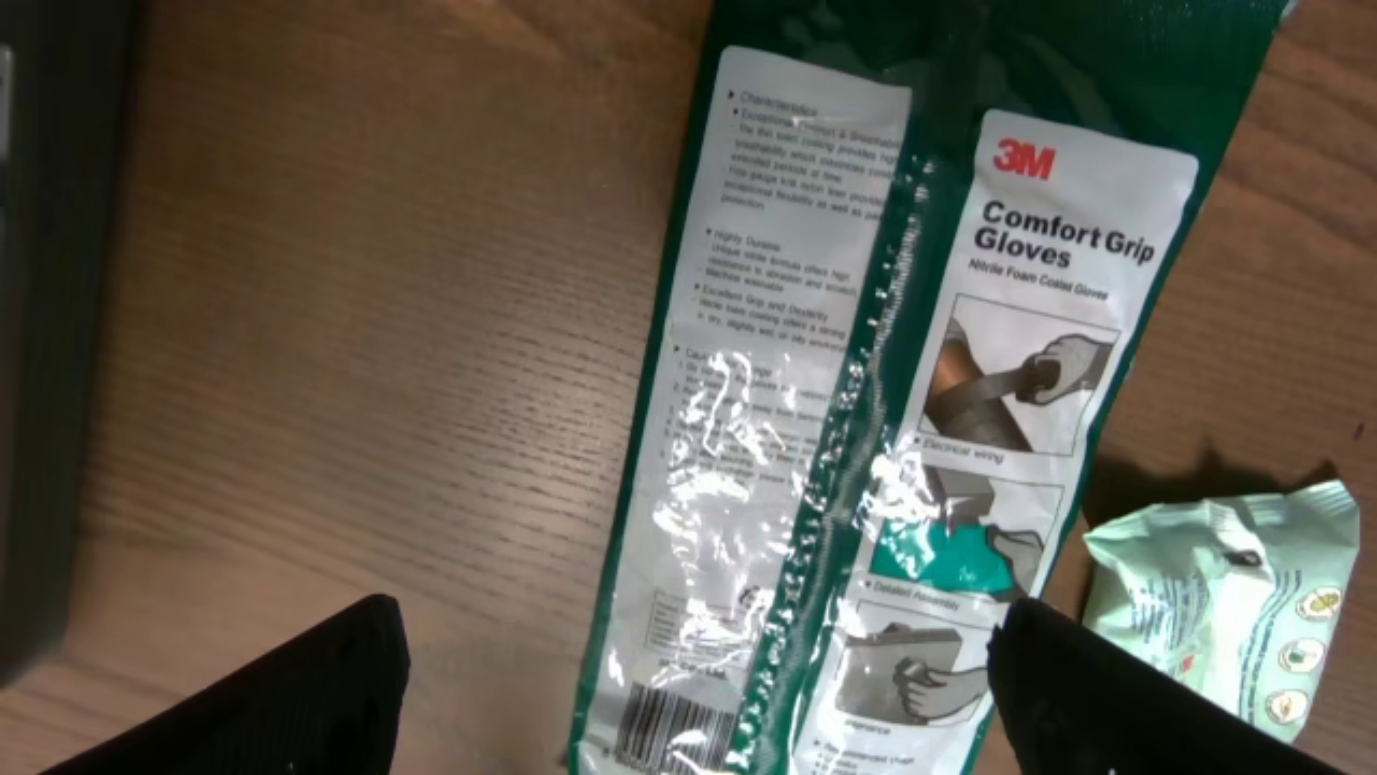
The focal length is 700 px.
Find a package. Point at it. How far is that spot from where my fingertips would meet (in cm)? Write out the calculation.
Where the fingertips would meet: at (686, 636), depth ≈ 9.5 cm
Package: at (954, 151), depth ≈ 17.7 cm
Forward = object depth - fingertip depth = 17.7 - 9.5 = 8.2 cm
Right of the fingertips ≈ 6.7 cm
Down from the fingertips ≈ -9.4 cm
Total distance = √(forward² + right² + down²) = √(8.2² + 6.7² + (-9.4)²) = 14.2 cm
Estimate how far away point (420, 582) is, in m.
0.23
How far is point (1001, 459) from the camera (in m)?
0.20
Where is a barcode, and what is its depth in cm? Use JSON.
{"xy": [672, 733], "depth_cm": 22.9}
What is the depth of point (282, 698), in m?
0.07
